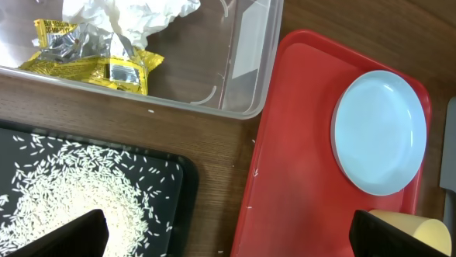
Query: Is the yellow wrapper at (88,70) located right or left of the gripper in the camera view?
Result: Left.
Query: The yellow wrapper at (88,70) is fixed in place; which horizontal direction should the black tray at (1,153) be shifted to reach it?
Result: Right.
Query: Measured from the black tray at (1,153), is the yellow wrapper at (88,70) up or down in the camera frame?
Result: Up.
